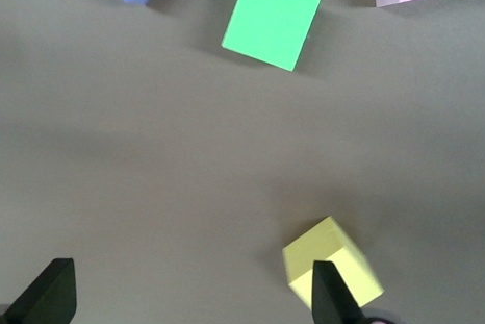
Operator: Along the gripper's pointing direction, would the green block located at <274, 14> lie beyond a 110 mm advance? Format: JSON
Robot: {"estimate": true}
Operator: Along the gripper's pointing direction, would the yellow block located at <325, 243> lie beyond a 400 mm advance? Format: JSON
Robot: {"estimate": false}
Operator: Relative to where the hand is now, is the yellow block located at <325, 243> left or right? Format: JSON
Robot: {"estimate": "right"}
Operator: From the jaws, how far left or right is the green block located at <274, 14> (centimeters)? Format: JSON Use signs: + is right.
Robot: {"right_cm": 5.3}
